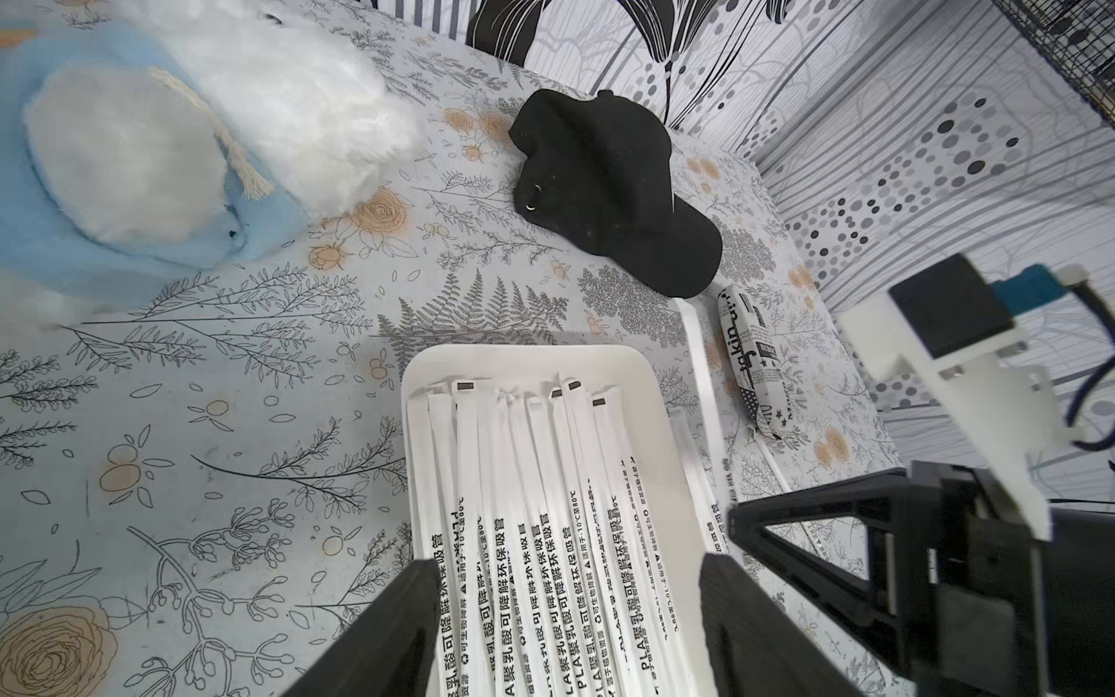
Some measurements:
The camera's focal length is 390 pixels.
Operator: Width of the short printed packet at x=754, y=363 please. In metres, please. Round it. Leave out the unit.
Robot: 0.05
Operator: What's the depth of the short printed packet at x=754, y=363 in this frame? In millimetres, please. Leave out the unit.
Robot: 393
